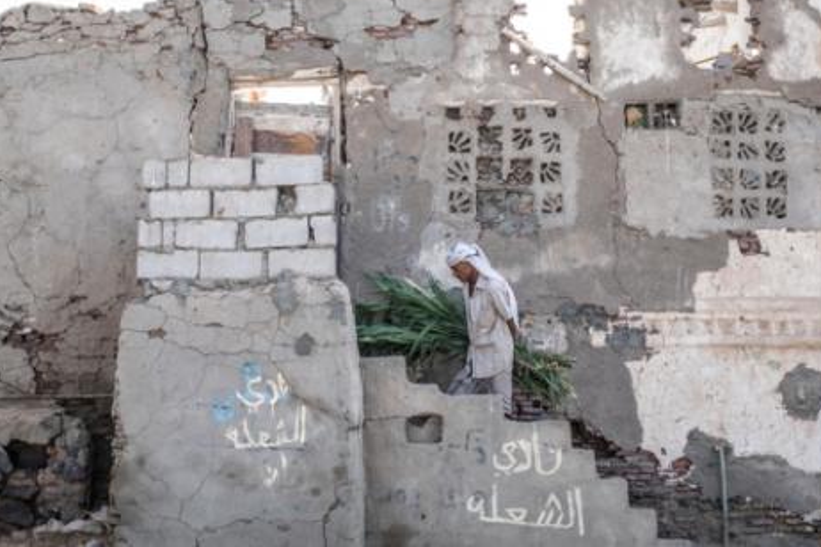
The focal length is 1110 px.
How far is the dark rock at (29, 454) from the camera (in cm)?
728.5
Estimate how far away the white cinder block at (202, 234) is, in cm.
676.2
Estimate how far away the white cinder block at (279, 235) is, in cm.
674.6
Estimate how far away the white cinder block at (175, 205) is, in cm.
682.0
